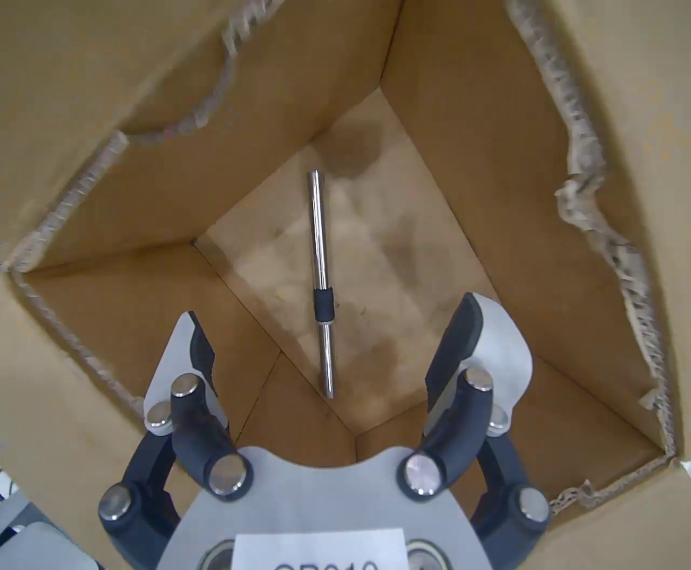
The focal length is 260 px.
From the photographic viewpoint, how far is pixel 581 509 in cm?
13.7

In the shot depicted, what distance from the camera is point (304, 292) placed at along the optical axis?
0.267 meters

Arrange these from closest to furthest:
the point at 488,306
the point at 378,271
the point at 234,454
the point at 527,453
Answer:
the point at 234,454 → the point at 488,306 → the point at 527,453 → the point at 378,271

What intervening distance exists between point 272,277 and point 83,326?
15.2cm

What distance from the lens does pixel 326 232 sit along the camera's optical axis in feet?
0.816

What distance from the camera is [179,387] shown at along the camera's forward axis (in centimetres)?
8.3

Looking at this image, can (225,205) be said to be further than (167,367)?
Yes

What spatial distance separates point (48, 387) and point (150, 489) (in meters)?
0.102

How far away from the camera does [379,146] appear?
0.741ft

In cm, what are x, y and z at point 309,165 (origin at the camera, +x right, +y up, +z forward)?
(-2.6, 10.5, 23.3)

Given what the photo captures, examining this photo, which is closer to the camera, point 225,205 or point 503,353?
point 503,353

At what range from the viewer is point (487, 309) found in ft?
0.304

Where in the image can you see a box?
(487,161)

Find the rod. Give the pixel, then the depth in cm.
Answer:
[318,232], 23.9 cm

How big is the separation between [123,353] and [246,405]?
96mm

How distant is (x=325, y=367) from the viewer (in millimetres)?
277

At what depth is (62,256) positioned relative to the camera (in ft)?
0.400

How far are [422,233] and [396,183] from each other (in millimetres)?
53

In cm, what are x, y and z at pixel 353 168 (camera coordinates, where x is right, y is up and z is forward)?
(1.4, 10.2, 23.2)
